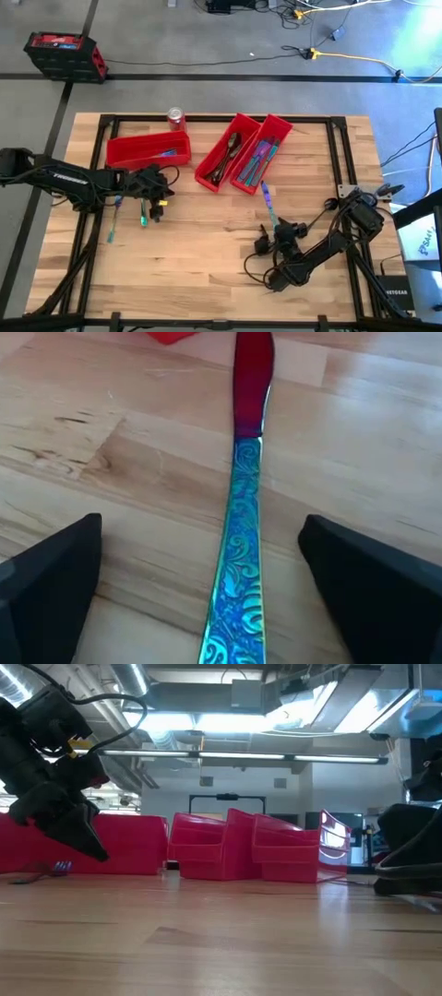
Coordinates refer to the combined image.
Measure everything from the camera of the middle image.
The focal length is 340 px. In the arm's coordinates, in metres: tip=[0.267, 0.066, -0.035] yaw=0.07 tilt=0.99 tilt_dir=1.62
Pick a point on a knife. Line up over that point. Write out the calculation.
Knife: at (241, 528)
Going straight down, the gripper lands at: (207, 536)
Gap right in the image ~ 0.011 m
Gap up in the image ~ 0.002 m
Image right, in the arm's axes = (cos(yaw), sin(yaw)) = (cos(0.07), sin(0.07)) = (0.998, 0.070)
Image up, in the arm's axes = (-sin(yaw), cos(yaw)) = (-0.070, 0.998)
Move = gap right * image right + gap up * image up = 0.011 * (0.998, 0.070) + 0.002 * (-0.070, 0.998) = (0.011, 0.003) m
Target = tip + move = (0.267, 0.066) + (0.011, 0.003) = (0.278, 0.069) m
Distance to move = sqrt(0.011**2 + 0.003**2) = 0.011 m
Lined up before moving (within 0.02 m)? 0.011 < 0.02, so yes
